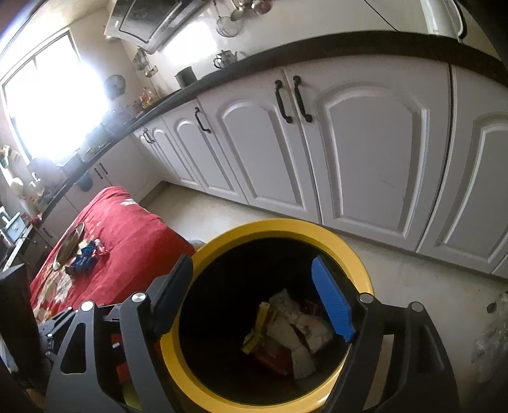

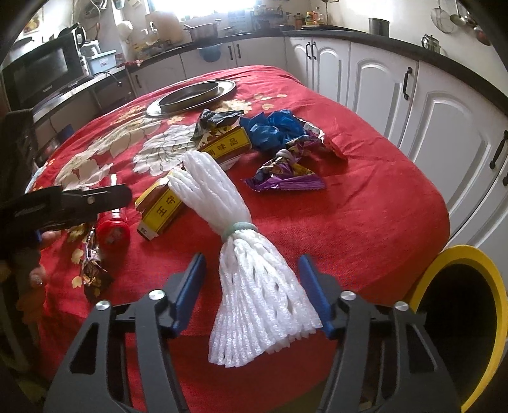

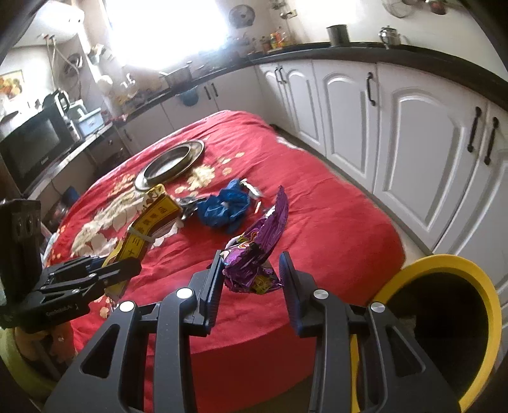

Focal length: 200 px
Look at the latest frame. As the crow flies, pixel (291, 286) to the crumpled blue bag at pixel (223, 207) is 16.8 centimeters.
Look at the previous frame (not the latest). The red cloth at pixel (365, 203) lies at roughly 13.5 centimeters from the camera.
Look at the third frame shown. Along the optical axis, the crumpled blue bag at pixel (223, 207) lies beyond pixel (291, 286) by 15.3 centimeters.
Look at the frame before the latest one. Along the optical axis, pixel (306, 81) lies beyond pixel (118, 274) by 98.3 centimeters.
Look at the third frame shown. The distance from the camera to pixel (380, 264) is 16.9 centimeters.
